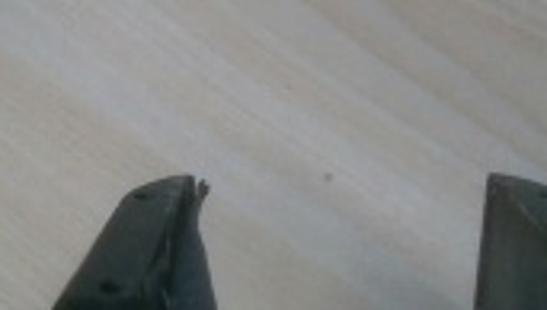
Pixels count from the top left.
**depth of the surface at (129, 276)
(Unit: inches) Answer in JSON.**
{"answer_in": 2.9}

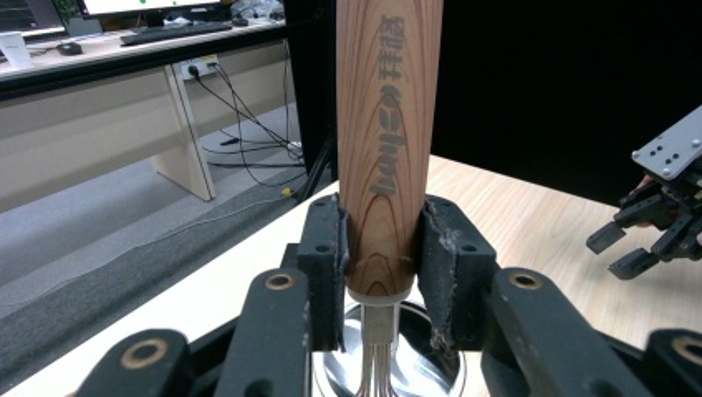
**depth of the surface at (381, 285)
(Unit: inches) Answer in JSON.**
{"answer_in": 3.8}

